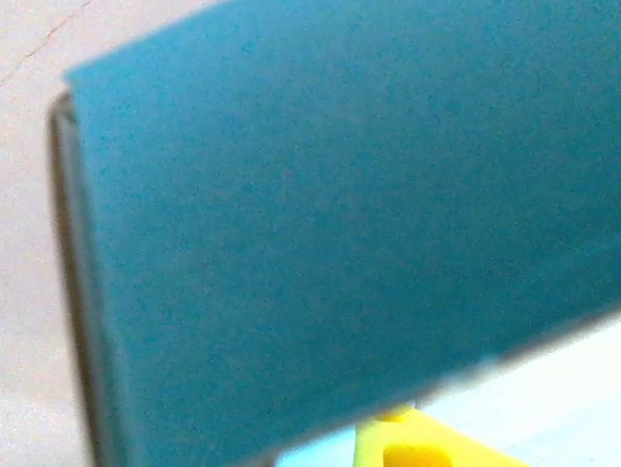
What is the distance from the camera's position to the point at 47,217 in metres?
0.20

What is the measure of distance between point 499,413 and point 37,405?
15.7 cm

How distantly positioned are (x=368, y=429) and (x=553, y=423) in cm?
9.1

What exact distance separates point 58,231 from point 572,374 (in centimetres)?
19.0

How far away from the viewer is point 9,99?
22.1cm

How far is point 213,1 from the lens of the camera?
0.21 meters

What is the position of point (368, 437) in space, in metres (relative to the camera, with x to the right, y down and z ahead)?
(0.009, 0.031, 0.072)

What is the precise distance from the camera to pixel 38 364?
179mm

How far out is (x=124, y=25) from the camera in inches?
8.59

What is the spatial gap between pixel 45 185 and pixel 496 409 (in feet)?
0.62

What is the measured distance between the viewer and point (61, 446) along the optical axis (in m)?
0.17

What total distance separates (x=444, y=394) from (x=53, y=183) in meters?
0.17

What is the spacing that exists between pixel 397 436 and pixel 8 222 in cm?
19.0

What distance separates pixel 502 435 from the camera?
0.14 metres

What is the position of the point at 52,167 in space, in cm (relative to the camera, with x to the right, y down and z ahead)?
(-10.6, -2.7, 20.4)

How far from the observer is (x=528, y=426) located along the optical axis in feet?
0.46

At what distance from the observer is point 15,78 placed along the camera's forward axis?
0.22 metres

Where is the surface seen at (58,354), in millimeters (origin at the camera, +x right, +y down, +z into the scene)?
(-91, 44, 179)
